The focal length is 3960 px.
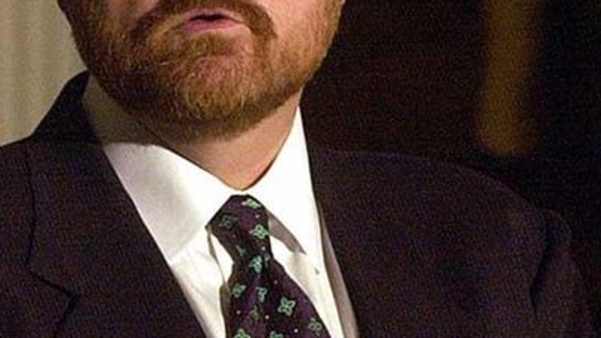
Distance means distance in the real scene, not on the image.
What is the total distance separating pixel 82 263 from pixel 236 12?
34cm

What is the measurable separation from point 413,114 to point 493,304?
197cm

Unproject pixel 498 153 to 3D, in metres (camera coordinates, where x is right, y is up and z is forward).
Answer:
(0.33, 0.03, 6.67)

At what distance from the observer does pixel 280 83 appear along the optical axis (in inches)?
177

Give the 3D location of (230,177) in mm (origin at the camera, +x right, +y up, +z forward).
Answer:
(-82, -9, 4617)

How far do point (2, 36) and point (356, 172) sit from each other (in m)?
1.71

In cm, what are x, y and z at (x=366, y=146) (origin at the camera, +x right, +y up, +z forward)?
(12, 4, 695)

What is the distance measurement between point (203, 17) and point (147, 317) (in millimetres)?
340

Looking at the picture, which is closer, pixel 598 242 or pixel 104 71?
pixel 104 71

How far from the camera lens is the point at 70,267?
14.6 ft

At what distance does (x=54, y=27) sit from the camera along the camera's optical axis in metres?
6.81

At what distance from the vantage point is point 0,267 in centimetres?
439

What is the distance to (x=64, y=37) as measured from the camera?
6815 millimetres

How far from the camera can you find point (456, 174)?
17.1 feet

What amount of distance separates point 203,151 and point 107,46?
0.61 ft

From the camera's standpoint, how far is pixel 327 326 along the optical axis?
4.58 metres

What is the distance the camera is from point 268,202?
461 centimetres

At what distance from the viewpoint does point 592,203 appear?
6501 millimetres

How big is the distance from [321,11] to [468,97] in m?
2.11

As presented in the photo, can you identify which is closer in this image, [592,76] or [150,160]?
[150,160]
